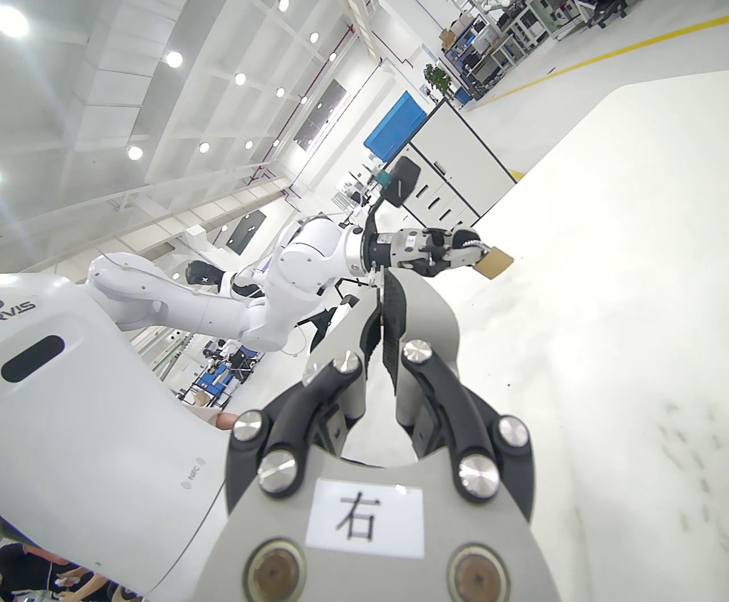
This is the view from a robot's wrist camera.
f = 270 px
(1) The point at (113, 352) and the lock @ (495, 260): distance?
Solution: 523 mm
(2) Is the camera closer to the point at (655, 309) than to the point at (113, 352)? (yes/no)
Solution: Yes
(3) Give me the range from the camera to the lock @ (495, 260).
Solution: 355 mm
(4) Is the point at (459, 271) in excess of 300 mm from the lens? (yes/no)
Solution: Yes
(5) From where the camera sits, does the point at (591, 231) lie nearer than the point at (331, 385)? (yes/no)
Solution: No
(6) which is nearer, the point at (162, 539) or the point at (651, 443)
Solution: The point at (651, 443)
